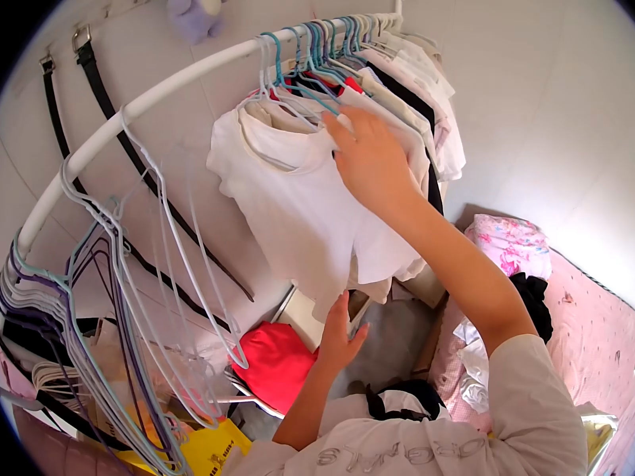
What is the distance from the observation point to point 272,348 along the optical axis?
88.9 cm

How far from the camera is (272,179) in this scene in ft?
1.398

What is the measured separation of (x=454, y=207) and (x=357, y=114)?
3.640 ft

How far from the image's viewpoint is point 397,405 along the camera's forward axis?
1.206 ft

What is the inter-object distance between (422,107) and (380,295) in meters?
0.445

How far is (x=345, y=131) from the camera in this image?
243 mm

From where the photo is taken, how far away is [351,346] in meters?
0.378

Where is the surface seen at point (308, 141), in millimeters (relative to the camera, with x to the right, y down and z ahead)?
(-14, -136, 325)

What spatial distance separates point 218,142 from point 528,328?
0.628 meters

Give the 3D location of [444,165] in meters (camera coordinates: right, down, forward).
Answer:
(0.322, -0.190, 0.547)

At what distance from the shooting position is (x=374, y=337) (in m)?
1.248

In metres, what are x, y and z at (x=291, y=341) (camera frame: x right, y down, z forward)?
(-0.115, 0.427, 0.948)

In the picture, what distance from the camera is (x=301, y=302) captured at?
3.754ft

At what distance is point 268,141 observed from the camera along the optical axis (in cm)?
38.0

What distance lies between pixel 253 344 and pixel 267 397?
8.98 inches

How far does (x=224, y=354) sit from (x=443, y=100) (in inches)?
45.18

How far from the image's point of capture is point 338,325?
394 mm

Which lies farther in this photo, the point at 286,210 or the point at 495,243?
the point at 495,243

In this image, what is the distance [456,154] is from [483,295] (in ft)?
1.441
